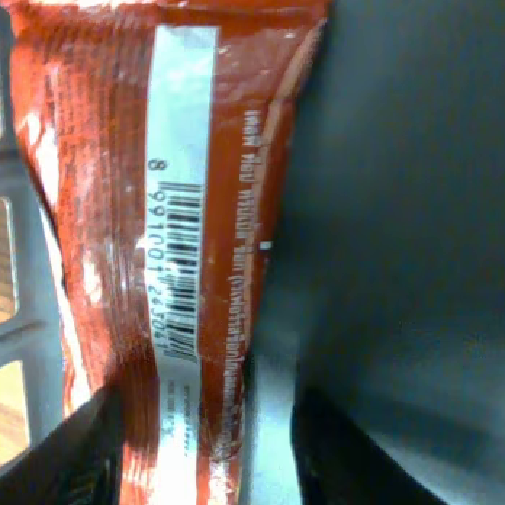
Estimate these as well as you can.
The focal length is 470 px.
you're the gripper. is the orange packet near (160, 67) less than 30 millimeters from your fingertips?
no
